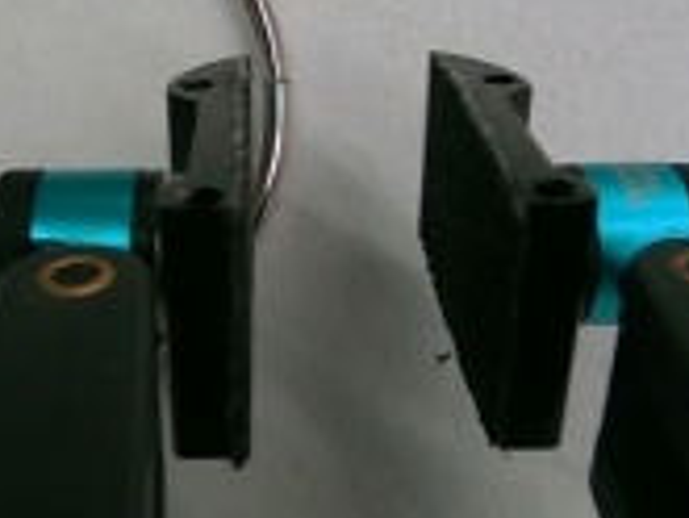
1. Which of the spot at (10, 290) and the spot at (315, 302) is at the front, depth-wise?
It's the spot at (10, 290).
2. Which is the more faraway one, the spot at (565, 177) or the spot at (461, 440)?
My answer is the spot at (461, 440).
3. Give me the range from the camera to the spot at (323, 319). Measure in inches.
4.3 inches or so.
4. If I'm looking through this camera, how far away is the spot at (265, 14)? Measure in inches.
Close to 4.8 inches.
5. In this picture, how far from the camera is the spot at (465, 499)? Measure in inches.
4.1 inches or so.
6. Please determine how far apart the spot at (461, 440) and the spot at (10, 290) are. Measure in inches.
The distance is about 2.3 inches.
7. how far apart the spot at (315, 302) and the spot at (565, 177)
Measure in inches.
Looks like 1.7 inches.
